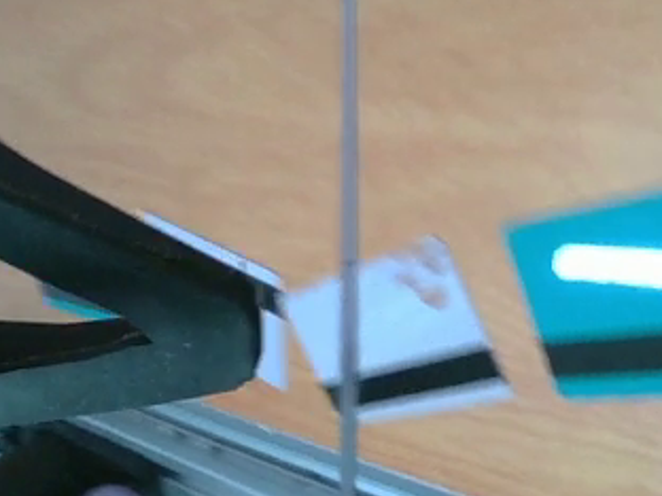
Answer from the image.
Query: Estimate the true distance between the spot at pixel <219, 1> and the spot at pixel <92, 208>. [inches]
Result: Around 7.4 in
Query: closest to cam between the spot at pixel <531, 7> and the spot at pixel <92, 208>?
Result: The spot at pixel <92, 208>
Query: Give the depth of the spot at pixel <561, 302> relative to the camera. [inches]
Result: Around 8.9 in
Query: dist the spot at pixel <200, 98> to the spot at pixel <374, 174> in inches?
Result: Around 3.2 in
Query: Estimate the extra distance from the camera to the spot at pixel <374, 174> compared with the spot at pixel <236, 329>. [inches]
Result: Around 5.8 in
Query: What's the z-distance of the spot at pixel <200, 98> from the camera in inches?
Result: Around 11.9 in
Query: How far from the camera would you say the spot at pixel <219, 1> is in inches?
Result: Around 11.0 in
